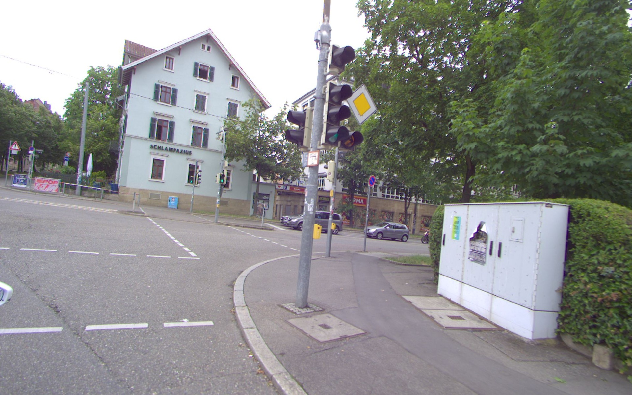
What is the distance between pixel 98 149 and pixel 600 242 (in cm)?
4980

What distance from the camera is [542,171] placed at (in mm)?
4857

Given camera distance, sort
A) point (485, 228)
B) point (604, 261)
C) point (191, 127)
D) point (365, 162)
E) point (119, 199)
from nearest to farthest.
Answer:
point (604, 261) < point (485, 228) < point (365, 162) < point (119, 199) < point (191, 127)

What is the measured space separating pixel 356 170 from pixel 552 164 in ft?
96.9

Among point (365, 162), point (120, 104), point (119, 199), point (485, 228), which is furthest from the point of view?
point (120, 104)

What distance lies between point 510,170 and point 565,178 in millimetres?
827

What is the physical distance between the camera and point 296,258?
9471 mm

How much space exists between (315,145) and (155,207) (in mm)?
27503

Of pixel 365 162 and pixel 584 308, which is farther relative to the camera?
pixel 365 162

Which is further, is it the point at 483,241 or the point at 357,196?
the point at 357,196

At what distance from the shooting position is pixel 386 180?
3818 cm

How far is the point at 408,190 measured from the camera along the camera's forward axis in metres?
37.8

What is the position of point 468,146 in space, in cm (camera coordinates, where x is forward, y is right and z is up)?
(663, 308, 117)

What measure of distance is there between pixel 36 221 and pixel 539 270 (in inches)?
511

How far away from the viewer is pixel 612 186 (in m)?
5.48

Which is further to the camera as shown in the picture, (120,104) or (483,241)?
(120,104)

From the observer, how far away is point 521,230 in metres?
4.38

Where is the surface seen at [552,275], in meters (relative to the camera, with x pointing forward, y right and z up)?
(4.08, 2.96, -0.84)

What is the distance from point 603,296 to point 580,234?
0.82 metres

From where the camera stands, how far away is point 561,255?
4097mm

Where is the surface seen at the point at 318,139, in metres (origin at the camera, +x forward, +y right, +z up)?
(4.56, 0.01, 0.90)

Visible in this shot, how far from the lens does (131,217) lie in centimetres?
1583

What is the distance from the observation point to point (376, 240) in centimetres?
2458
